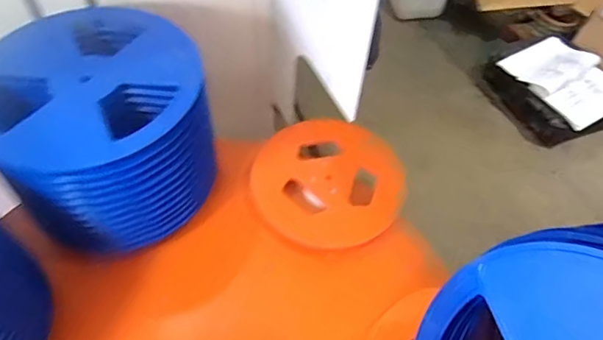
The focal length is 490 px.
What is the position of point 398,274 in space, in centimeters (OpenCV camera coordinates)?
(16.0, 17.3, 80.4)

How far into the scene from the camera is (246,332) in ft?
2.42

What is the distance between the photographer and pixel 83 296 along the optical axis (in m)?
0.80

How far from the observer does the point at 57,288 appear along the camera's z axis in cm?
81.1

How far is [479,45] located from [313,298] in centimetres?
143.6

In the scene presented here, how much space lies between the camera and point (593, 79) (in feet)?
5.29

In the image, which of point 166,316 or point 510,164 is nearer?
point 166,316

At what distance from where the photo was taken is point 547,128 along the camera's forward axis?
5.174ft

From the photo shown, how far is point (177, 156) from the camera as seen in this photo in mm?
714

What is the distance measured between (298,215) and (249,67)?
42.0cm

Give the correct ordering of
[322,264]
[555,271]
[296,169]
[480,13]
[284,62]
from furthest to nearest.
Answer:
1. [480,13]
2. [284,62]
3. [296,169]
4. [322,264]
5. [555,271]

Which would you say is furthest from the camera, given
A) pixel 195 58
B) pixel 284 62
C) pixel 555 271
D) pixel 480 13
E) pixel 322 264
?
pixel 480 13

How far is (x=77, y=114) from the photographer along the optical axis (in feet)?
2.16

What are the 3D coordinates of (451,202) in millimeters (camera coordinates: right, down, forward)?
(496, 106, 1615)

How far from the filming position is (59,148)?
2.044 ft

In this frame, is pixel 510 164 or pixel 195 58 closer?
pixel 195 58

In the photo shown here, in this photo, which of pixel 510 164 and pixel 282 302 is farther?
pixel 510 164

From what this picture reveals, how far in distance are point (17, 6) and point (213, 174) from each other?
41.3 centimetres

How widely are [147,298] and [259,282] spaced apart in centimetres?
18.4

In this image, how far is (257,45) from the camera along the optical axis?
1060mm

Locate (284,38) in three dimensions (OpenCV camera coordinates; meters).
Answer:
(-0.037, -0.284, 1.053)

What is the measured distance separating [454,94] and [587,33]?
1.557 feet

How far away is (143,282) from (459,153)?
1.18 meters
